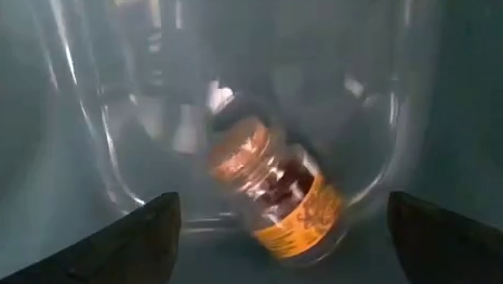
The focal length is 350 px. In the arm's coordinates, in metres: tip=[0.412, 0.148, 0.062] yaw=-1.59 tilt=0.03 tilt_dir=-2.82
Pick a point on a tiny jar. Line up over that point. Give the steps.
Tiny jar: at (274, 198)
Where the gripper would land: (276, 147)
Gap right in the picture ≈ -0.001 m
Gap up in the picture ≈ -0.022 m
Picture right, in the arm's axes = (cos(yaw), sin(yaw)) = (cos(-1.59), sin(-1.59)) = (-0.019, -1.000)
Picture up, in the arm's axes = (-sin(yaw), cos(yaw)) = (1.000, -0.019)
Move = gap right * picture right + gap up * picture up = -0.001 * (-0.019, -1.000) + (-0.022) * (1.000, -0.019) = (-0.022, 0.001) m
Goal = tip + move = (0.412, 0.148) + (-0.022, 0.001) = (0.390, 0.149) m
Length of the move = sqrt((-0.022)^2 + 0.001^2) = 0.022 m
Lined up already (within 0.02 m)? 0.022 >= 0.02, so no
